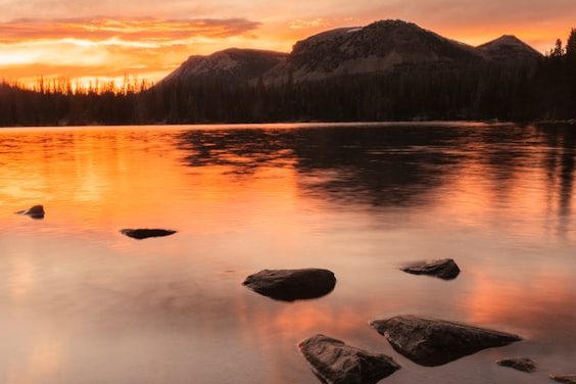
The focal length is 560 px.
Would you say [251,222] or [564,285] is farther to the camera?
[251,222]

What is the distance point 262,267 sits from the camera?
15040 millimetres

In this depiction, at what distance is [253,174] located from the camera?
40.0 m

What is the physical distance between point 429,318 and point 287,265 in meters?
5.67

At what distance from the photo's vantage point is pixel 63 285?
13032mm

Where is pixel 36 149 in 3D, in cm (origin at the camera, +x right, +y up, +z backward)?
(-3408, 567, -7488)

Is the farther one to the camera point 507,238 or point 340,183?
point 340,183

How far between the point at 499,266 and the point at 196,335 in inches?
349

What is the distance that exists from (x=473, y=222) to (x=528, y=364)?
536 inches

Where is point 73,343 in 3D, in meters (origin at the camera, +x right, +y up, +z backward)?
(-3.69, -2.61, -9.37)

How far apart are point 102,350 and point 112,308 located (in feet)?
7.64

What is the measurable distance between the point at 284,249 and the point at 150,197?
14.1 meters

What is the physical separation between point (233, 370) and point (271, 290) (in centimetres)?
413

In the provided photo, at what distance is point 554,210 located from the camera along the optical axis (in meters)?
23.9

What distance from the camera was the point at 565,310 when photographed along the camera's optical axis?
1135cm

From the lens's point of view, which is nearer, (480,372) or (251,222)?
(480,372)

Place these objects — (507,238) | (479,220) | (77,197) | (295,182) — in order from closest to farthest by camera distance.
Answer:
(507,238) < (479,220) < (77,197) < (295,182)

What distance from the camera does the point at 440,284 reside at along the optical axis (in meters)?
13.2

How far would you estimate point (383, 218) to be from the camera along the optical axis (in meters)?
22.4

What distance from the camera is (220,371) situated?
8.25 m

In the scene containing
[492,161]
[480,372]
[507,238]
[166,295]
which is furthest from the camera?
[492,161]

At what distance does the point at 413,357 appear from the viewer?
886 cm

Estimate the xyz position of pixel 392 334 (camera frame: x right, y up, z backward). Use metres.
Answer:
(1.77, -2.43, -9.58)
